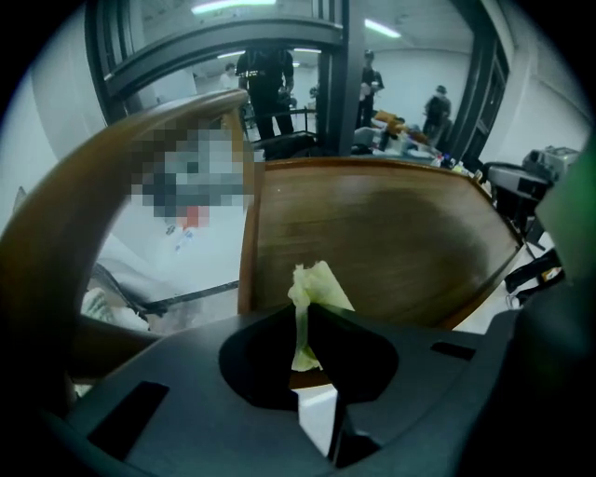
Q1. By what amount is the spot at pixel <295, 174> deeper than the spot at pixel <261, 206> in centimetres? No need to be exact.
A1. 4 cm more distance.

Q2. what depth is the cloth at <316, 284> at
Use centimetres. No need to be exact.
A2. The depth is 11 cm.

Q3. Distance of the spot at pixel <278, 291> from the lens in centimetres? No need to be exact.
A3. 13 cm, roughly.

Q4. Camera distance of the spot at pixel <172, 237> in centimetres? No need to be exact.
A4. Depth: 50 cm.

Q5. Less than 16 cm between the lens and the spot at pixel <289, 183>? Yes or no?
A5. No.

